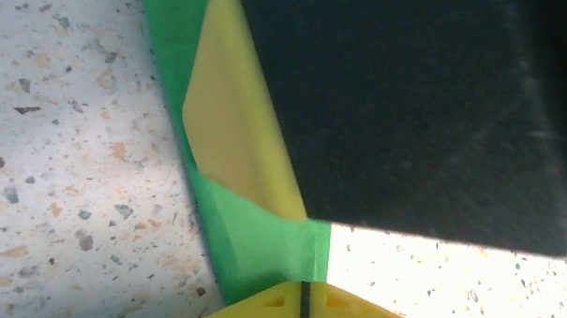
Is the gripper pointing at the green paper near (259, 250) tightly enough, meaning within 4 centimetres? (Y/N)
Y
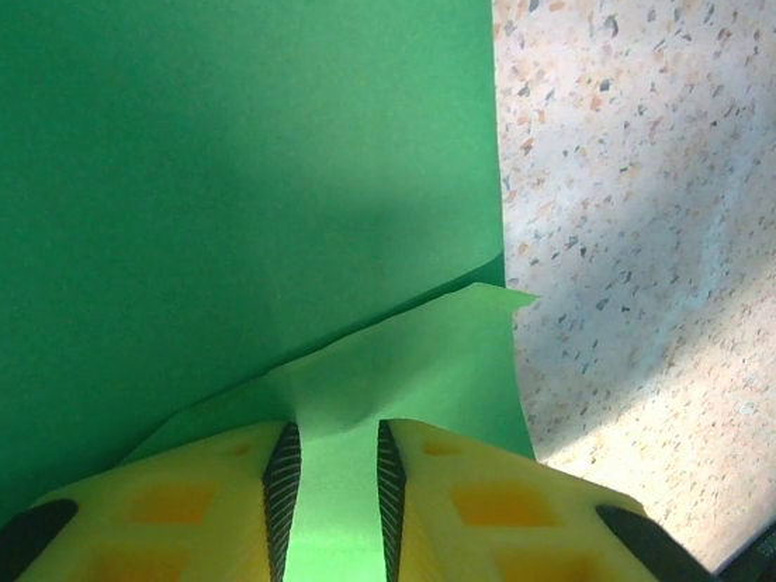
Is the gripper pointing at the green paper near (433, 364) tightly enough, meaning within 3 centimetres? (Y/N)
Y
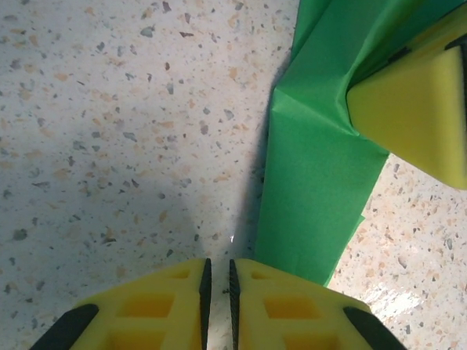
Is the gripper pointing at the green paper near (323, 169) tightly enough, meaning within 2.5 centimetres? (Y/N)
N
